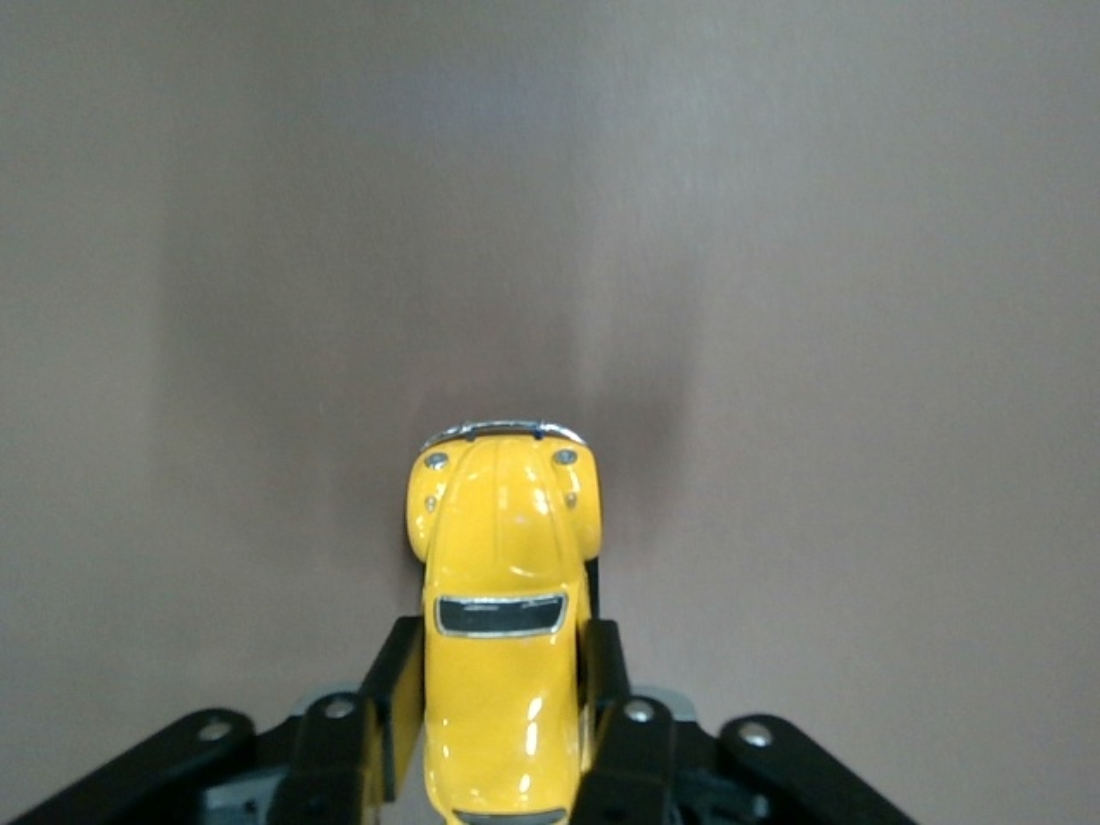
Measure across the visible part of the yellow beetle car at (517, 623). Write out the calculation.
True size ≈ 3.6 cm
Endpoints: (425, 623), (585, 623)
Size in pixels = 585 - 425 = 160 px
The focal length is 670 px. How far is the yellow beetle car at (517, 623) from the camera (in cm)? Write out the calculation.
Distance from the camera = focal length * true size / size in pixels = 670 * 3.6 / 160 = 15.1 cm
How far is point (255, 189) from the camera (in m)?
0.166
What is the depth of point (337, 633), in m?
0.174
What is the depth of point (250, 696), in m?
0.175
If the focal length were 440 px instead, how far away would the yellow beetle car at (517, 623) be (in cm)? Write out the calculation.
Distance from the camera = focal length * true size / size in pixels = 440 * 3.6 / 160 = 9.9 cm
